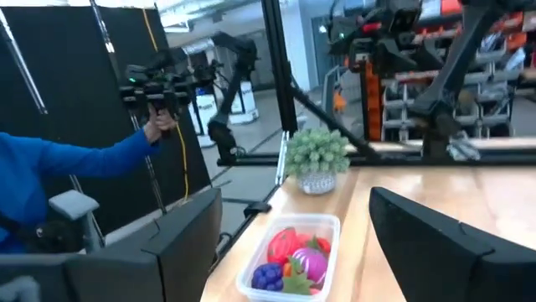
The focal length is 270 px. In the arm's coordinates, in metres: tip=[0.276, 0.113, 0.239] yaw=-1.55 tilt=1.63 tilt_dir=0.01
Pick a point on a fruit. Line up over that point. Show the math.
Fruit: pixel (266, 280)
Where the gripper would land: below the image
Offset right in the image ≈ -0.055 m
Offset up in the image ≈ 0.184 m
Image right, in the arm's axes = (cos(yaw), sin(yaw)) = (cos(-1.55), sin(-1.55)) = (0.021, -1.000)
Image up, in the arm's axes = (-sin(yaw), cos(yaw)) = (1.000, 0.021)
Move = offset right * image right + offset up * image up = -0.055 * (0.021, -1.000) + 0.184 * (1.000, 0.021) = (0.183, 0.059) m
Goal = tip + move = (0.276, 0.113) + (0.183, 0.059) = (0.459, 0.172) m
Length of the move = sqrt(0.183^2 + 0.059^2) = 0.192 m
Lined up to begin with (within 0.02 m)? 0.192 >= 0.02, so no
